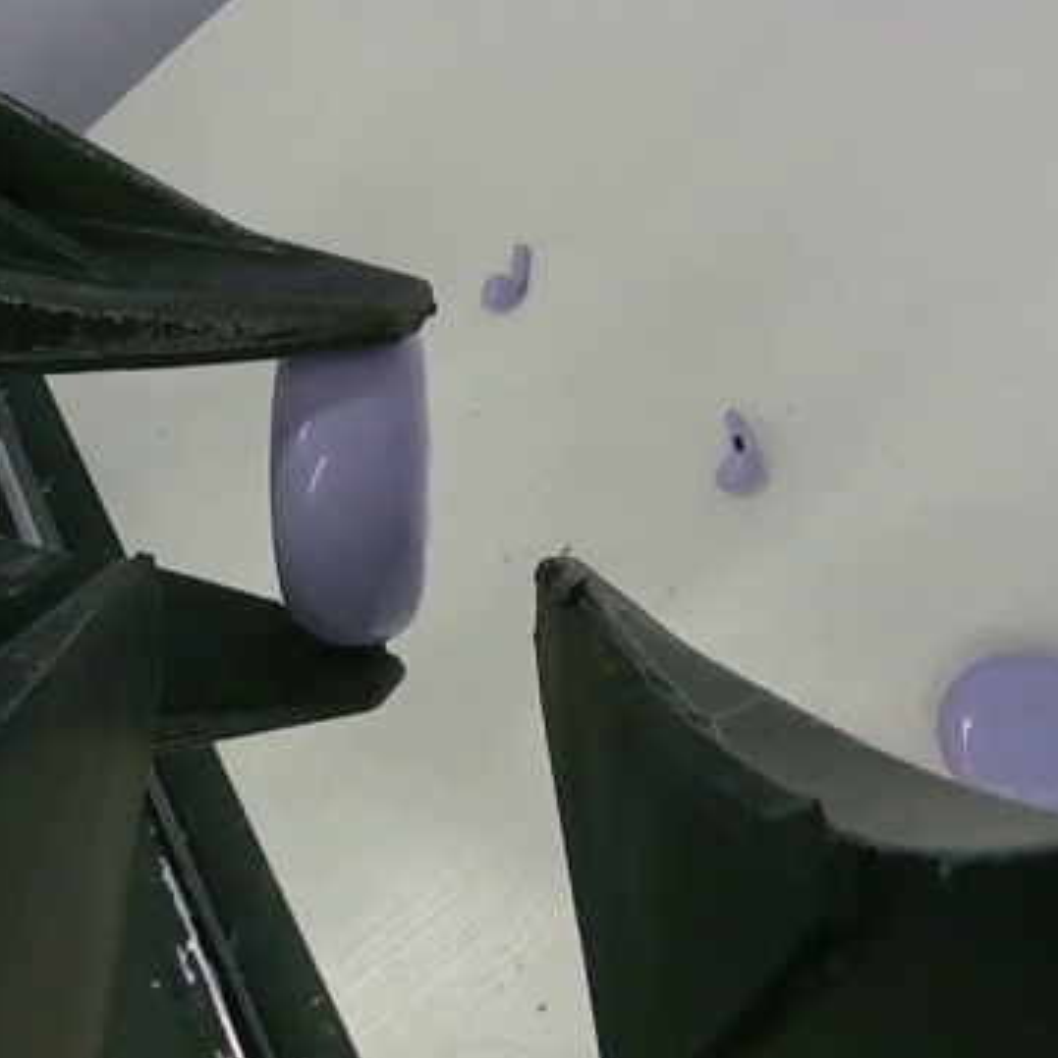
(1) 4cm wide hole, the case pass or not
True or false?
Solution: True
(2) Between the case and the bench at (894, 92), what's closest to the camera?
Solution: The case is closer.
